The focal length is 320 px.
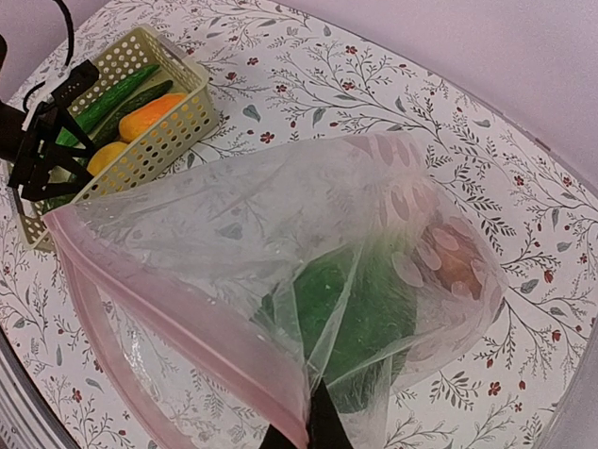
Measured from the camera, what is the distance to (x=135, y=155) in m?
0.315

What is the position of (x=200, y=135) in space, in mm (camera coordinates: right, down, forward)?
(-123, -111, 379)

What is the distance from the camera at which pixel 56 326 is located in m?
0.329

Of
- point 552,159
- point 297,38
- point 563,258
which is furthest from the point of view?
point 297,38

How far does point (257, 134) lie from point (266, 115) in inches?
1.20

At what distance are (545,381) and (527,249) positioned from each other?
0.536ft

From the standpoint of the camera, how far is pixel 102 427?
0.944 feet

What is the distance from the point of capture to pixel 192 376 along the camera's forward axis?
304 mm

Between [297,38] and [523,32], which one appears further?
[297,38]

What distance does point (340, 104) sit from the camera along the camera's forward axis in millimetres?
393

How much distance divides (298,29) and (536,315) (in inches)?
20.51

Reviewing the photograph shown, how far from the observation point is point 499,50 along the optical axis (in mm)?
312

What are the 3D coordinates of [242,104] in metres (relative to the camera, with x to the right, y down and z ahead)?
(-0.075, -0.160, 0.404)

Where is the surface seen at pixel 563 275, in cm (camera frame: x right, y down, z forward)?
(33.0, 6.5, 30.4)

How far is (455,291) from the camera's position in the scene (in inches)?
11.45

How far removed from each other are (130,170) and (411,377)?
37.4 cm

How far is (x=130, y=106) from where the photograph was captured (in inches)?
15.35

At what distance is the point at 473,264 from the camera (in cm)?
30.7

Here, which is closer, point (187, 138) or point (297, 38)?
point (187, 138)

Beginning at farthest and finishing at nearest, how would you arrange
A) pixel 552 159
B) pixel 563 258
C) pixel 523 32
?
pixel 552 159 > pixel 563 258 > pixel 523 32

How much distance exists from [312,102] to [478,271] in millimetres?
287

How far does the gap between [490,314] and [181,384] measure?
343 mm

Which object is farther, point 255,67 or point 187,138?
point 255,67
